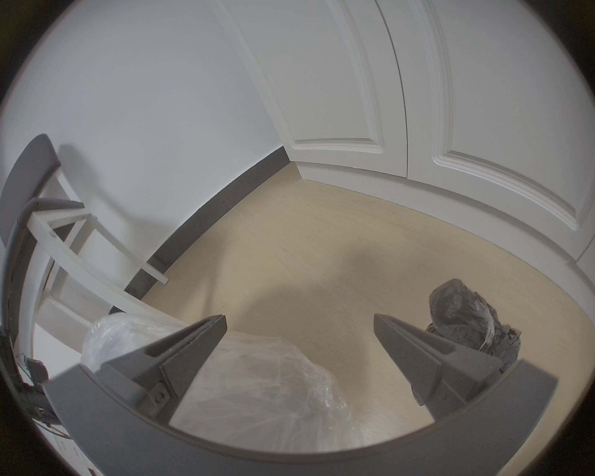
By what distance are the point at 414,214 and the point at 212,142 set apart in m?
0.710

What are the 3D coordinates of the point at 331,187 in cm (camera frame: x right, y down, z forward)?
(11.2, -16.6, 50.3)

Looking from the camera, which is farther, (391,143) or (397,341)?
(391,143)

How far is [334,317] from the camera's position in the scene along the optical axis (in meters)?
0.253

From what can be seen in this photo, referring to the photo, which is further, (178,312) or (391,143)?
(178,312)

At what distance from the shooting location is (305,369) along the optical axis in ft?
0.686

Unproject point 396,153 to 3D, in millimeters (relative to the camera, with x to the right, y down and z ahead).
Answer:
(189, -163, 254)

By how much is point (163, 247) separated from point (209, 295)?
0.369 meters

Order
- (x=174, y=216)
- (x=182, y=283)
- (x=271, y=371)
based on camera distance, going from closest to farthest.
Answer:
(x=271, y=371) → (x=182, y=283) → (x=174, y=216)

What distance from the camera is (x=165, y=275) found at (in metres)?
0.562

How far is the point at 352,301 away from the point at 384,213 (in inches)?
8.97

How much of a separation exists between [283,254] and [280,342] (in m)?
0.202

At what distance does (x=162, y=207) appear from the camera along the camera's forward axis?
1.638 ft

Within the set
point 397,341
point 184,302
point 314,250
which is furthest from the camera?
point 184,302

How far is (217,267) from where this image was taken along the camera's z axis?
45.7cm

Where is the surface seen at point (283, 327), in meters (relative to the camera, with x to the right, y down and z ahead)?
(-0.026, 0.164, 0.274)

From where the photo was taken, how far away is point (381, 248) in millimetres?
302

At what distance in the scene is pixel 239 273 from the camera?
1.344ft

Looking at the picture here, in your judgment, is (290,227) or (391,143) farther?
(290,227)

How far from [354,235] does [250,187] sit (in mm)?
546

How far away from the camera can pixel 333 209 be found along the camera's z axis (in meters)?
0.428

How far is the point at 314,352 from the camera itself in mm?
226

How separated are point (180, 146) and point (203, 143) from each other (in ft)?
0.289
